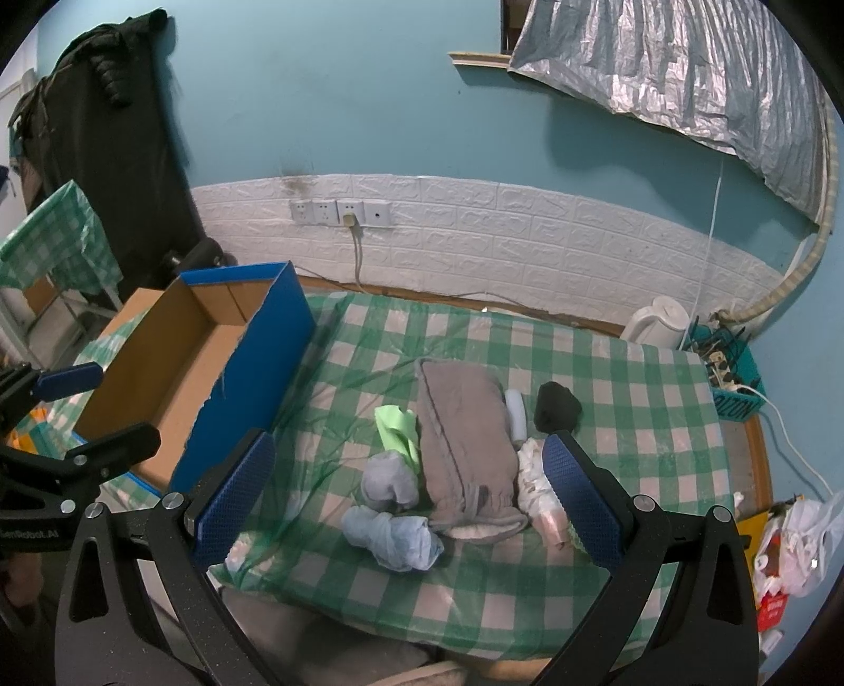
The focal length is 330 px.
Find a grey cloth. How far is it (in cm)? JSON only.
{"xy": [470, 463], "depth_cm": 28.7}
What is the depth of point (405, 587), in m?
0.231
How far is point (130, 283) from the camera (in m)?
0.810
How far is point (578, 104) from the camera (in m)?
0.488
